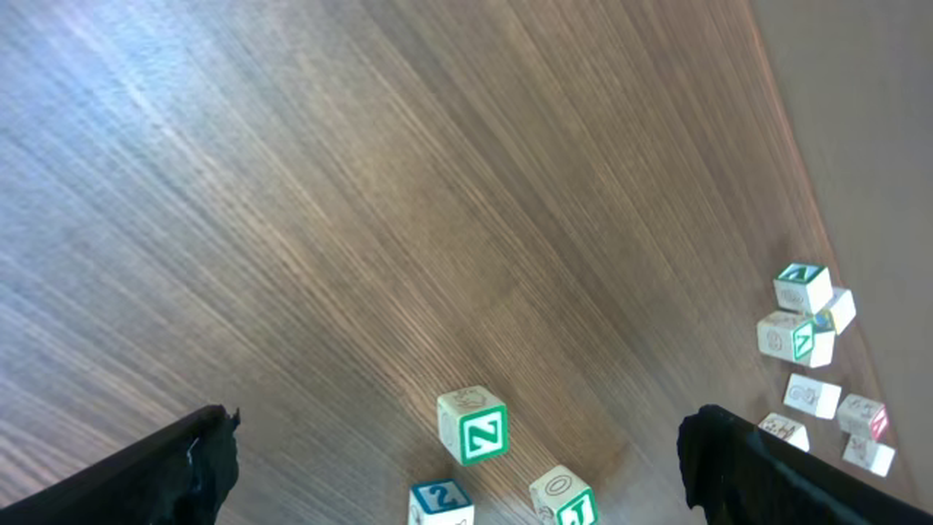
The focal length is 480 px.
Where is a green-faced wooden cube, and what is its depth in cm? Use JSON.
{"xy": [471, 409], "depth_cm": 25.9}
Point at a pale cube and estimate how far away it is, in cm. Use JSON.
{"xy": [561, 495], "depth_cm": 30.2}
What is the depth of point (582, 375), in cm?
32.8
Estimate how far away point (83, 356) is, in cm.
20.2
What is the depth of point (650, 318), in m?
0.351
